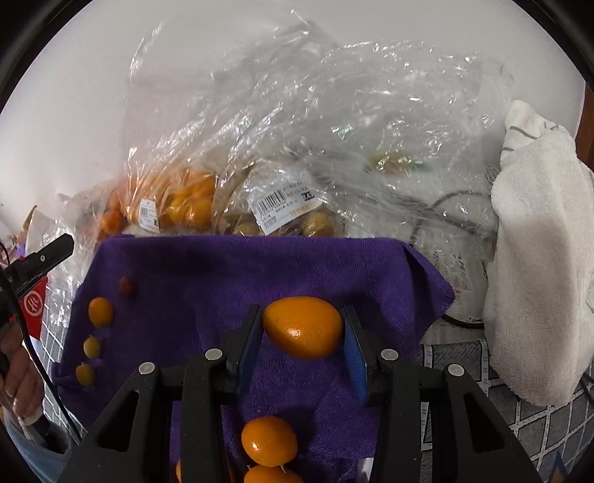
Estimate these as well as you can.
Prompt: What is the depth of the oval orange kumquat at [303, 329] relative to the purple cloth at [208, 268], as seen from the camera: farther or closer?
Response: Closer

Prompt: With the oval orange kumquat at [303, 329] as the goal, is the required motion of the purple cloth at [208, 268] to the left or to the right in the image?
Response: Right

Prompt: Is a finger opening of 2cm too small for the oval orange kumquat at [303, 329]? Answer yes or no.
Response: Yes

